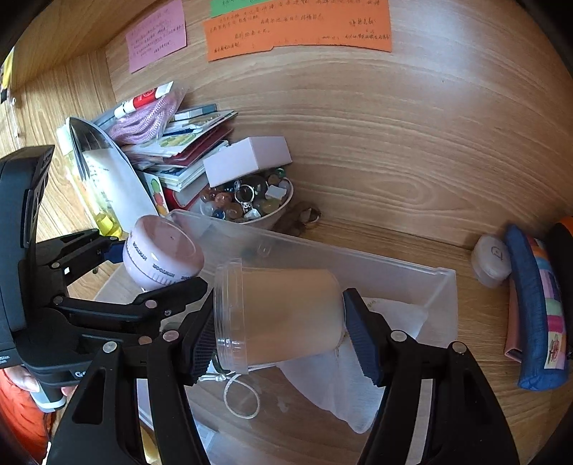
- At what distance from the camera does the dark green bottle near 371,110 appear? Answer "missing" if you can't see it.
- missing
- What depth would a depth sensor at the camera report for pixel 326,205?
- It's 282 mm away.
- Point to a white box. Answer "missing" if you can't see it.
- 247,159
